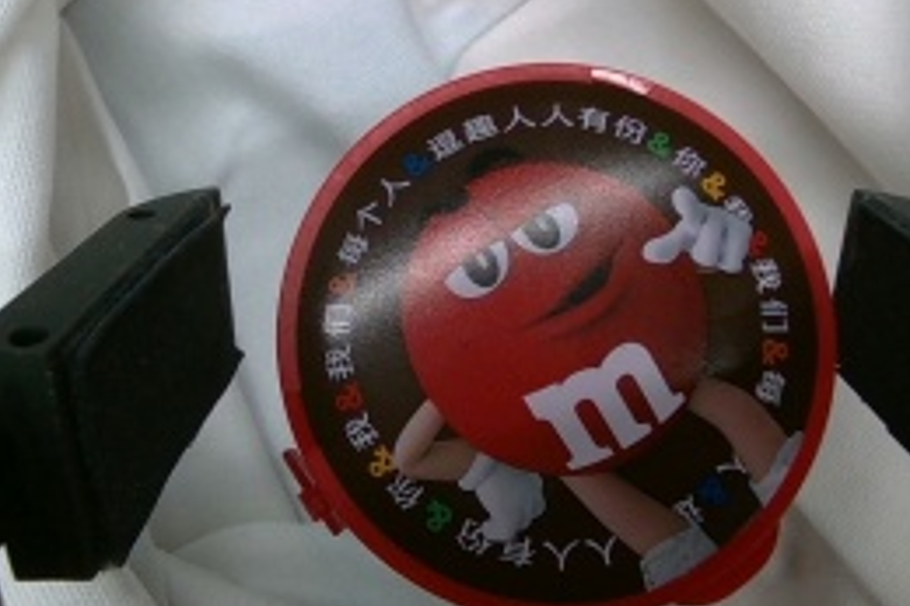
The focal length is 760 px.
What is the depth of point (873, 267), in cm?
8.9
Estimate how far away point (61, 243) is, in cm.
14.5
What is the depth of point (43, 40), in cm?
13.7
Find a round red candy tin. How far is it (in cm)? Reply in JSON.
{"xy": [558, 317], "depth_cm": 8.5}
